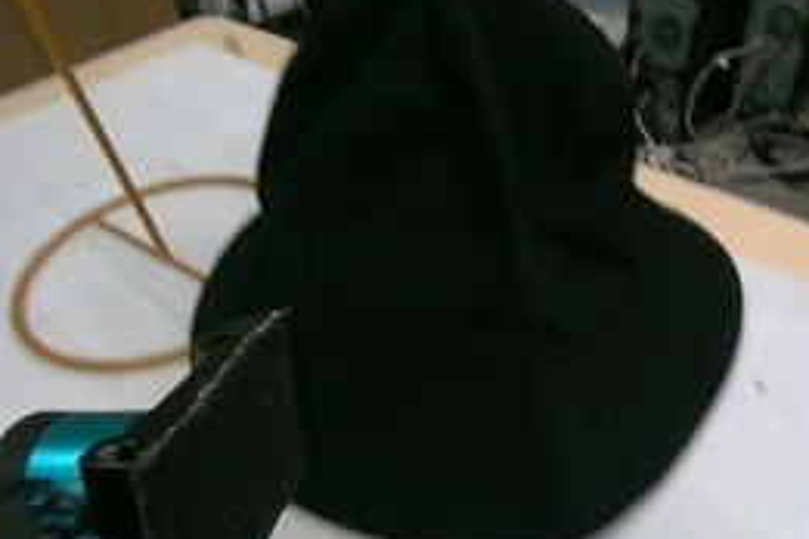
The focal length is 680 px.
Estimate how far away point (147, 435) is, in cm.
6.6
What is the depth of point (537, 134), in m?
0.247
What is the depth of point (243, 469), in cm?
7.9
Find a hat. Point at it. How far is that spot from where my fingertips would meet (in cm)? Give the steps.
Where the fingertips would meet: pixel (561, 345), depth ≈ 11.2 cm
Hat: pixel (516, 302), depth ≈ 23.7 cm
Ahead = object depth - fingertip depth = 23.7 - 11.2 = 12.5 cm
Right of the fingertips ≈ -0.6 cm
Down from the fingertips ≈ -0.8 cm
Distance = √(ahead² + right² + down²) = √(12.5² + (-0.6)² + (-0.8)²) = 12.5 cm
